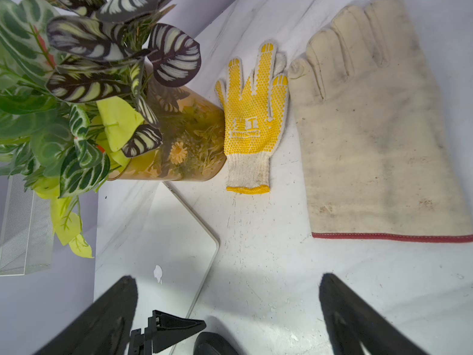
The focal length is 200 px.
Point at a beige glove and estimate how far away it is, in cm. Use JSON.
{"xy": [382, 187], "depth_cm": 20.4}
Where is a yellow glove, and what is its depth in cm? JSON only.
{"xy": [256, 106], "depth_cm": 31.9}
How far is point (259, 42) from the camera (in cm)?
34.1
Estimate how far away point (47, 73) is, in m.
0.15
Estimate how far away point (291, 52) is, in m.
0.30
